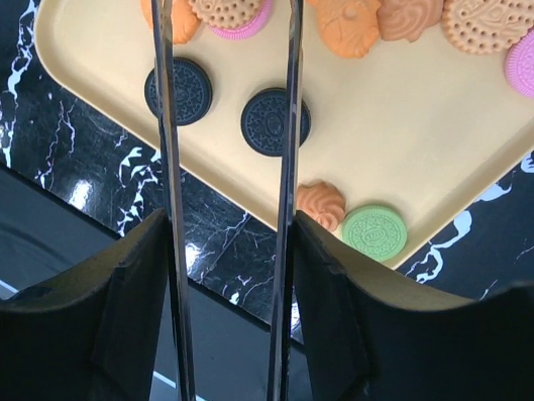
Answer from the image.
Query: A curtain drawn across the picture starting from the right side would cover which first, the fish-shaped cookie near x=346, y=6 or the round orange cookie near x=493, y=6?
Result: the round orange cookie
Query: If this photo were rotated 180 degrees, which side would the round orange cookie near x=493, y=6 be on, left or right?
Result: left
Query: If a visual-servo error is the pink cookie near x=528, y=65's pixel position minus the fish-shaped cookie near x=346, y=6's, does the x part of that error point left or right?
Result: right
